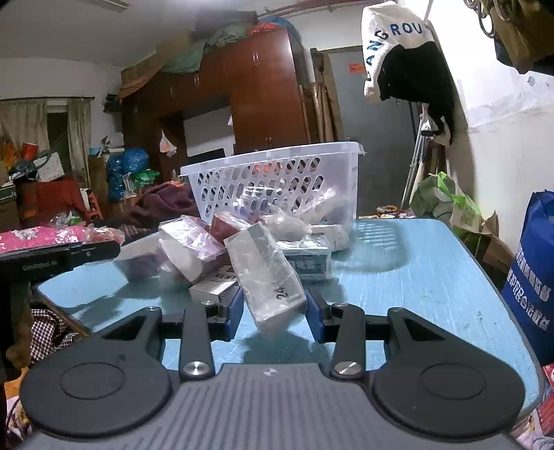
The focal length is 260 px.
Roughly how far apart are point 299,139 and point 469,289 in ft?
7.826

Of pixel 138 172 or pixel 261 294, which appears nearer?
pixel 261 294

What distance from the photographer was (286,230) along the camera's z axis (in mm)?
273

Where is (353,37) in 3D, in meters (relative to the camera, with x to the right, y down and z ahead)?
(0.882, -2.212, 2.251)

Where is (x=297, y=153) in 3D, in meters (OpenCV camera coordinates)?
(0.026, -0.093, 0.298)

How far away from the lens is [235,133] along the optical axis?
8.454ft

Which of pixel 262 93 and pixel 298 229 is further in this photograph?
pixel 262 93

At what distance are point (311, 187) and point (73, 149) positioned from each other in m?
3.909

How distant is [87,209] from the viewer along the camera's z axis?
9.160 feet

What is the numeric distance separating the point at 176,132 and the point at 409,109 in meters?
2.936

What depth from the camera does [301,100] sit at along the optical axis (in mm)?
2246

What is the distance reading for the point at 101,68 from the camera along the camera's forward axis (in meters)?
2.814

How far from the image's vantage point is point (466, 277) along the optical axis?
0.188 meters

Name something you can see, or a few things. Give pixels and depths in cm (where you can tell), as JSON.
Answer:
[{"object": "basket", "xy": [277, 180], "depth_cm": 33.0}, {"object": "blue shopping bag", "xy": [533, 277]}]

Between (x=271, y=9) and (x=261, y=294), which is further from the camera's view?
(x=271, y=9)

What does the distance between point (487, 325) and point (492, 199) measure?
3.016 feet

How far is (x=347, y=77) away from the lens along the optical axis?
2281 millimetres

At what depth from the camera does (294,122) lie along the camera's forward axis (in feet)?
7.658
